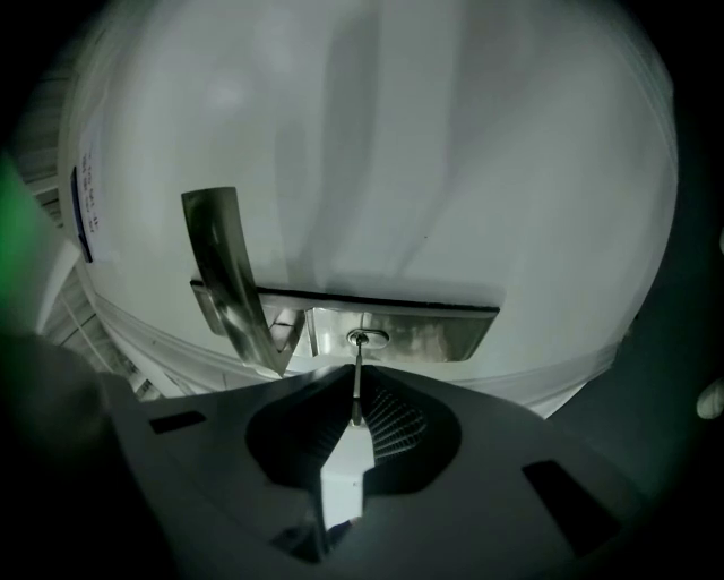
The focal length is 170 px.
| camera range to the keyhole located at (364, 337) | 0.15m |
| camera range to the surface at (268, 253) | 0.13m |
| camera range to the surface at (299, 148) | 0.09m |
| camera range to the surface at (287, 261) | 0.13m |
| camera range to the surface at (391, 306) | 0.14m |
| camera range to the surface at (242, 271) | 0.08m |
